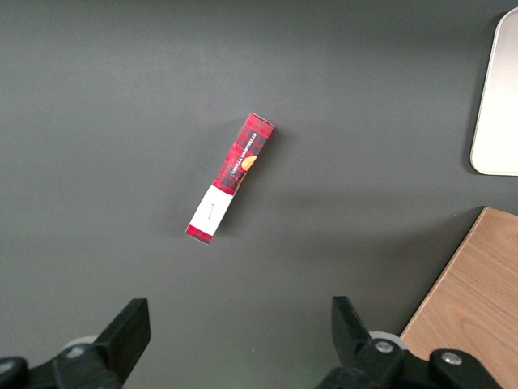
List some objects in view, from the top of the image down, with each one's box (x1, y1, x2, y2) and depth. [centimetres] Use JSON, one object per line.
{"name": "white plastic tray", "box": [471, 8, 518, 176], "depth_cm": 55.0}
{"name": "red plaid snack box", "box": [185, 113, 274, 244], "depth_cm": 45.9}

